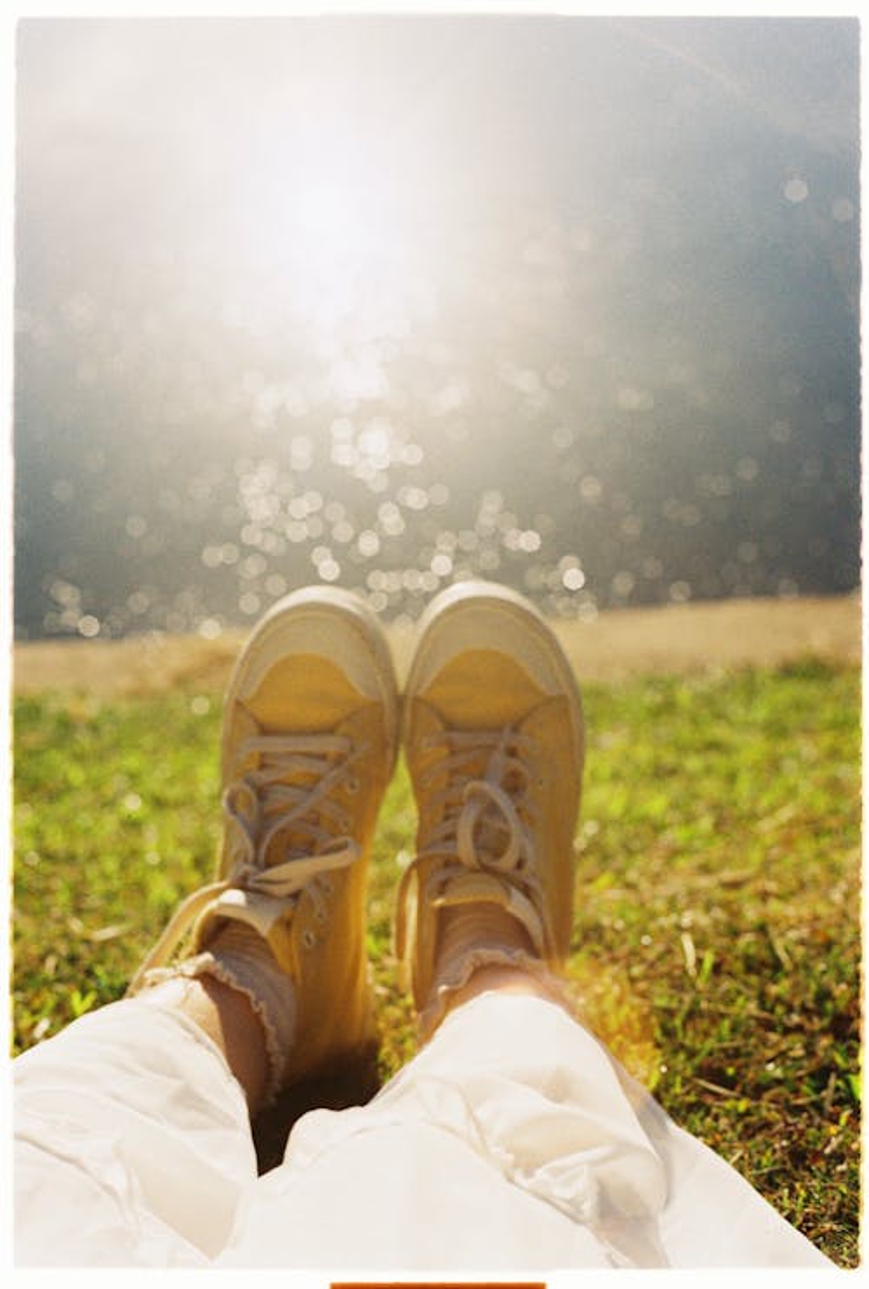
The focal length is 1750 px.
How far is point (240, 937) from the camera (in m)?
0.849
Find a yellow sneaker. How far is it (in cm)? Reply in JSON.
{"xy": [301, 813], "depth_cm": 91.6}
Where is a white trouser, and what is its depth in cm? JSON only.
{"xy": [376, 1168], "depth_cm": 63.9}
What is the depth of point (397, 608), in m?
1.207
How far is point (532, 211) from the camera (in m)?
1.219
